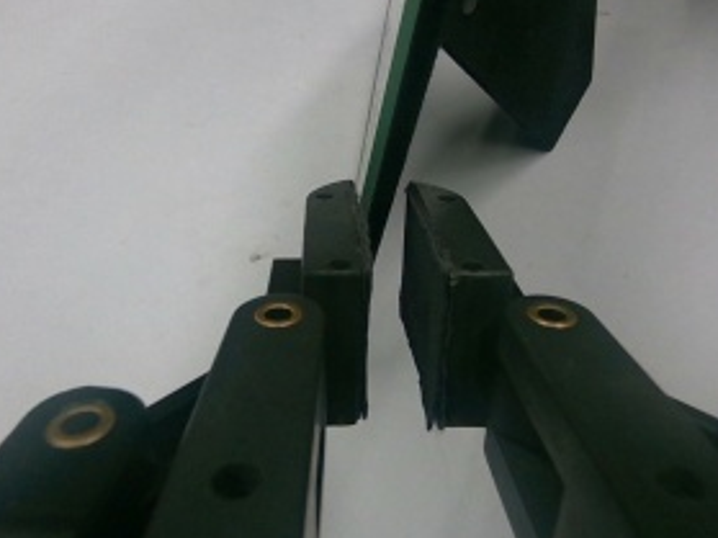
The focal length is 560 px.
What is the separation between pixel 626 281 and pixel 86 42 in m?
0.281

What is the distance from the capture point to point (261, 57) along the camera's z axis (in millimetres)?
264

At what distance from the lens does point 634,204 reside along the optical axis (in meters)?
0.196

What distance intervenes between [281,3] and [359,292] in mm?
253

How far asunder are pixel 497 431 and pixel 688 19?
24.9cm

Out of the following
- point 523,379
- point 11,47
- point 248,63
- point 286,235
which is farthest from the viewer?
point 11,47

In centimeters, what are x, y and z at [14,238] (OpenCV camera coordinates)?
(-13.5, -1.2, 21.3)

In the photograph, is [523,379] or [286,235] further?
[286,235]

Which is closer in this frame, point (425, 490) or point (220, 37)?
point (425, 490)

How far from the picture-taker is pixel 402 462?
0.154 meters

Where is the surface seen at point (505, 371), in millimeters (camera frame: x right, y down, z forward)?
(21, 15, 82)

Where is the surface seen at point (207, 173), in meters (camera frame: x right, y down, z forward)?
(-0.061, -0.038, 0.223)

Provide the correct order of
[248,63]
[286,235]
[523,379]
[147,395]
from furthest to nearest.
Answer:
[248,63]
[286,235]
[147,395]
[523,379]

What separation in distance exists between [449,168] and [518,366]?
149mm

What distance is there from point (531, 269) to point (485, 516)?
0.079 metres

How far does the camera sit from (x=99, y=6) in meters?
0.306

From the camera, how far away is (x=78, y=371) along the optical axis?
0.585 feet

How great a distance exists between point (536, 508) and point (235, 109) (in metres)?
0.214

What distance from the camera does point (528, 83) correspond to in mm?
186

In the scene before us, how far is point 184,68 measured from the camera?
0.265m

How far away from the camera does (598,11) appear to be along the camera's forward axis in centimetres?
25.9

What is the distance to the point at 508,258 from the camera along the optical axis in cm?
18.8

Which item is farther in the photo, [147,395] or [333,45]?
[333,45]
